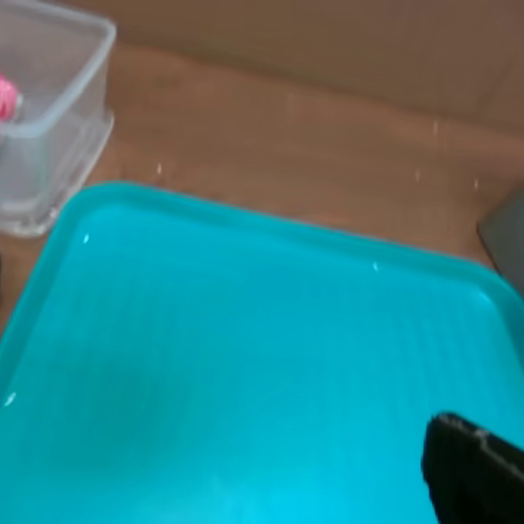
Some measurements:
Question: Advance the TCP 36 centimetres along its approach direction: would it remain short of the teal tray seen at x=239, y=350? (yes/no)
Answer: No.

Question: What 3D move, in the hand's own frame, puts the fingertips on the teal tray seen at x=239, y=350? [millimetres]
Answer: 29 millimetres right, 138 millimetres down and 214 millimetres forward.

